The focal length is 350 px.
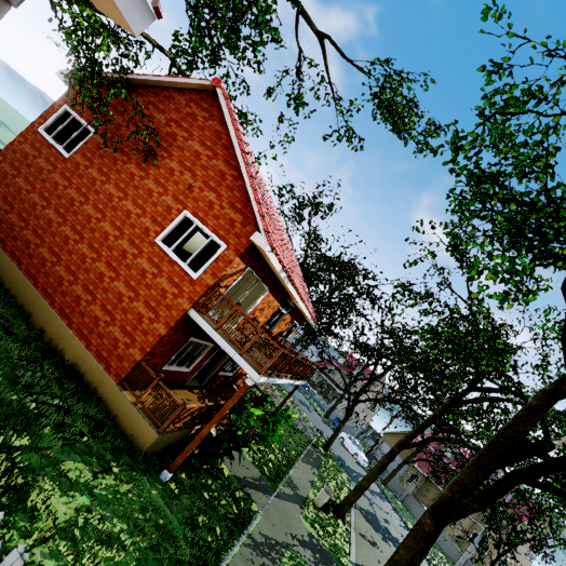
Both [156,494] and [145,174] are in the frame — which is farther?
[145,174]

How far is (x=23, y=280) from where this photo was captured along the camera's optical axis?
11911 millimetres

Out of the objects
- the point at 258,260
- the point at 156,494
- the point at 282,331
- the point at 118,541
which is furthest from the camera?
the point at 282,331

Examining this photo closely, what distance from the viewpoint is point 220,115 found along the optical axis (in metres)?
12.4

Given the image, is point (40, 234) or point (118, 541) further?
point (40, 234)

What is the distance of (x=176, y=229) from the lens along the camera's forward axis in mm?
18521

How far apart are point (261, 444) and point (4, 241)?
439 inches

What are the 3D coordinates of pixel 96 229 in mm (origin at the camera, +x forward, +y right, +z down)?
(11948, -6087, -1735)

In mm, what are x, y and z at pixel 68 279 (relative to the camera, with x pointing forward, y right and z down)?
(11597, -6801, -95)

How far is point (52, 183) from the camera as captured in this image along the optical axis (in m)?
12.9

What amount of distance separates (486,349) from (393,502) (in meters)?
28.8

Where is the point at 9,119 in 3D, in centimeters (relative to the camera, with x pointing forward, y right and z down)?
(6394, -4659, -2788)

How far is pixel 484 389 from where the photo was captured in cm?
1752

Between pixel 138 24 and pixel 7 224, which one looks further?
pixel 7 224

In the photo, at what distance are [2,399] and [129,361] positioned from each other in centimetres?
293

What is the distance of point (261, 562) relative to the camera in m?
9.59

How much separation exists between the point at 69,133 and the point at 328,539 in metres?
19.2

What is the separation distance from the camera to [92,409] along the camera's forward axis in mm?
9554

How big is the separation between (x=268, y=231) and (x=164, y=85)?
7281 mm

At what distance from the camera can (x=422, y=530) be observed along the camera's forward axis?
20.9 feet

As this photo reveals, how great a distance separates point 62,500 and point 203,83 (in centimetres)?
1256

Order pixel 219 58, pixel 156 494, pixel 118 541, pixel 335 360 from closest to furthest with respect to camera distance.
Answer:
pixel 118 541
pixel 156 494
pixel 219 58
pixel 335 360

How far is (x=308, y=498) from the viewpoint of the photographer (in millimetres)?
16200
